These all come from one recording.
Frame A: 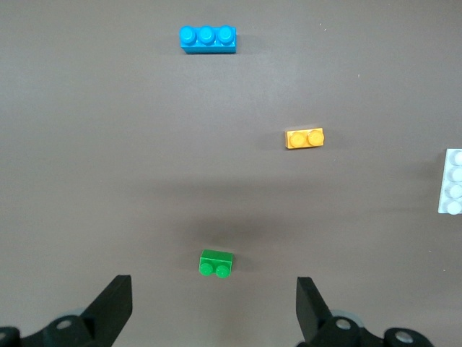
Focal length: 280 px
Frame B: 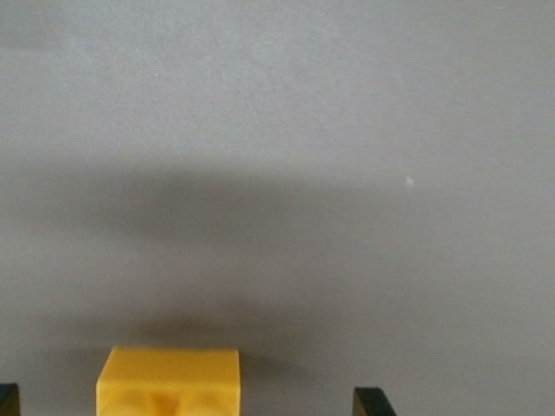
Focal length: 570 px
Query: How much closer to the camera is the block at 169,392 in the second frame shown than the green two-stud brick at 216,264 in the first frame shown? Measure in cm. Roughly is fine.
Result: 30 centimeters
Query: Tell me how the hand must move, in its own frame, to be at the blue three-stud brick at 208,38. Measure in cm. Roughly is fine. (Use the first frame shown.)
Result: Left: 3 centimeters, up: 26 centimeters, forward: 31 centimeters
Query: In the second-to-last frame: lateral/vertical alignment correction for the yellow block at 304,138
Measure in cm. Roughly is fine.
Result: Right: 13 centimeters, up: 10 centimeters
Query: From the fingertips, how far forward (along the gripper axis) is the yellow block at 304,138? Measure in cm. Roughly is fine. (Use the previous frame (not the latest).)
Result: Around 33 centimeters
